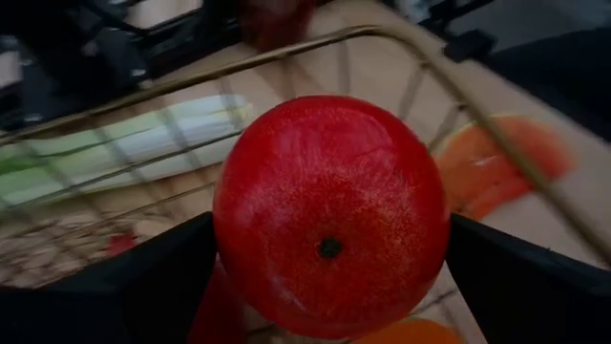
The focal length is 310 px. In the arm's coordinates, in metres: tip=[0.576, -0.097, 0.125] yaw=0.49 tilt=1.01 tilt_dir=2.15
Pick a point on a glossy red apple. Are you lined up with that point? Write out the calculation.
Glossy red apple: pixel (328, 215)
Where the gripper would land if it went straight down: (336, 228)
Gap right in the image ≈ 0.000 m
Gap up in the image ≈ -0.013 m, ignoring height (the point only appears above the landing spot because of the viewpoint)
Image right, in the arm's axes = (cos(yaw), sin(yaw)) = (cos(0.49), sin(0.49)) = (0.882, 0.471)
Image up, in the arm's axes = (-sin(yaw), cos(yaw)) = (-0.471, 0.882)
Move = gap right × image right + gap up × image up = 0.000 × (0.882, 0.471) + (-0.013) × (-0.471, 0.882) = (0.006, -0.011) m
Goal = tip + move = (0.576, -0.097) + (0.006, -0.011) = (0.582, -0.108) m
Distance to move = √(0.006² + (-0.011)²) = 0.013 m
Lined up (within 0.02 m)? 0.013 < 0.02, so yes
